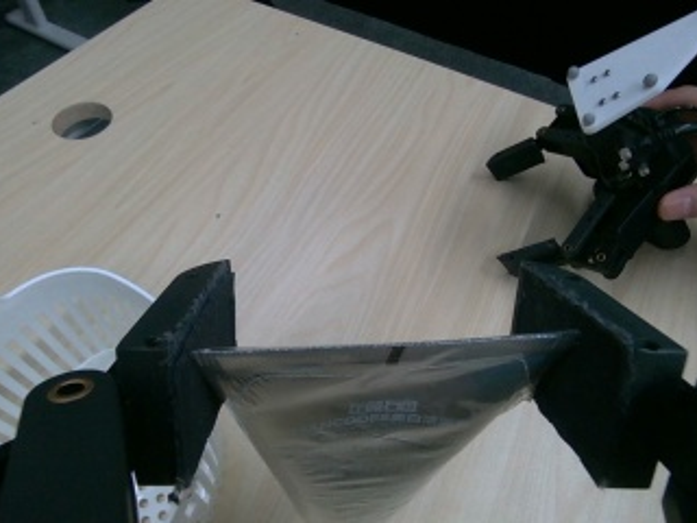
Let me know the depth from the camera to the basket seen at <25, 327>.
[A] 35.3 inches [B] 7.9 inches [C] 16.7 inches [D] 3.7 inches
[B]
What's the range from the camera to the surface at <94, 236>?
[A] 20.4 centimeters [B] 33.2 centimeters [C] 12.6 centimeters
[B]
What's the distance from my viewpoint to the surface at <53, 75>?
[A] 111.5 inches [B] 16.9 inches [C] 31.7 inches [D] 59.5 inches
[B]
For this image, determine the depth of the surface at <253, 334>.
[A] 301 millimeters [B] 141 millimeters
[A]
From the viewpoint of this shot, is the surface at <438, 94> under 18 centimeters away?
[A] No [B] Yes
[A]
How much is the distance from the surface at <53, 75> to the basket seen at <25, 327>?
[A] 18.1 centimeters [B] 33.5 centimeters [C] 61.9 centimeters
[B]
